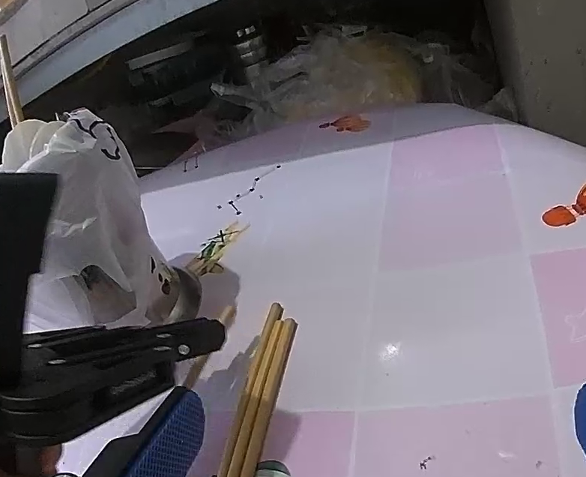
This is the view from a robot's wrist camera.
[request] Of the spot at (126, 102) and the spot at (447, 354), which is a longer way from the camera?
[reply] the spot at (126, 102)
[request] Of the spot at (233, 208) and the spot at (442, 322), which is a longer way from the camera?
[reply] the spot at (233, 208)
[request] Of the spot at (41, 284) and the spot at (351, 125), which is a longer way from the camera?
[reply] the spot at (351, 125)
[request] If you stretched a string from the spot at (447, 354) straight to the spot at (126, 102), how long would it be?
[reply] 0.911 metres
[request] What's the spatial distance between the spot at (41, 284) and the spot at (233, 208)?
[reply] 0.226 metres
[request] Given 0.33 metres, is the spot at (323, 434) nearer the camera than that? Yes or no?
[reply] yes
